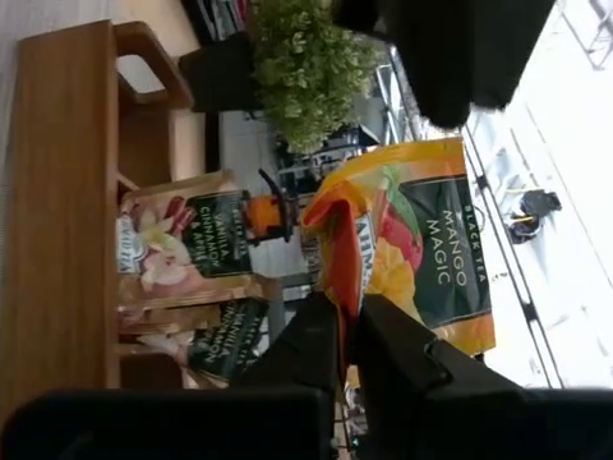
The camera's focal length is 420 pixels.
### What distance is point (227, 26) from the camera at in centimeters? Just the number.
61.2

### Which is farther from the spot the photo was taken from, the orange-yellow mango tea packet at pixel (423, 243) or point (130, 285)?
point (130, 285)

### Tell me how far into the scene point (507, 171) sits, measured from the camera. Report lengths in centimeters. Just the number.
387.2

